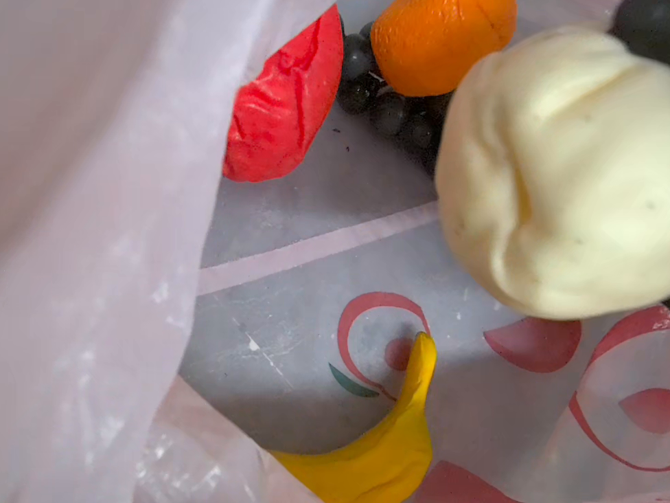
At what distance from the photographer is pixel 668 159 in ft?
0.321

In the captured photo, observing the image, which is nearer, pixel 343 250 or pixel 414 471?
pixel 414 471

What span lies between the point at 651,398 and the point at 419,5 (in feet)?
0.562

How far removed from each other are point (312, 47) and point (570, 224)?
0.094 m

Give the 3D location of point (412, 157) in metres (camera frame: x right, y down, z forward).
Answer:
(0.037, -0.044, 0.252)

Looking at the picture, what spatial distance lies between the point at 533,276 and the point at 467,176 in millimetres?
24

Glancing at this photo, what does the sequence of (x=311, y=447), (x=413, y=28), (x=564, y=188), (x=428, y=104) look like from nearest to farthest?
(x=564, y=188)
(x=311, y=447)
(x=413, y=28)
(x=428, y=104)

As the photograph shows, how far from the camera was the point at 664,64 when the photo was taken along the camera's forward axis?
100 mm

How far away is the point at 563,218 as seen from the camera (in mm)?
97

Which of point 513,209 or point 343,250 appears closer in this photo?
point 513,209

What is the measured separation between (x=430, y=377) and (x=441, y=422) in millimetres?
24

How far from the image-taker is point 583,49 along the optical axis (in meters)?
0.103

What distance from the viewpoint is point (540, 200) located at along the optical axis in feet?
0.327

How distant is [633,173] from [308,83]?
0.093 metres

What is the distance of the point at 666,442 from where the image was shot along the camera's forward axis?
0.194 metres

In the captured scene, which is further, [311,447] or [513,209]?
[311,447]

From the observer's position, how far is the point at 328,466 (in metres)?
0.158

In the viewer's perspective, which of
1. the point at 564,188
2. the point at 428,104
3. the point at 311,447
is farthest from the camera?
the point at 428,104

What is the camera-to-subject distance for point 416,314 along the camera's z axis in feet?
0.712

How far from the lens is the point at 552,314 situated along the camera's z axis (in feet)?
0.371

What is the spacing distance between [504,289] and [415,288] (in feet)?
0.357

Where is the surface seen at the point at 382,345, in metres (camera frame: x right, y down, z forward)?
(0.019, 0.038, 0.202)

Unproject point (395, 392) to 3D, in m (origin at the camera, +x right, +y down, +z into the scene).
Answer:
(0.024, 0.056, 0.196)
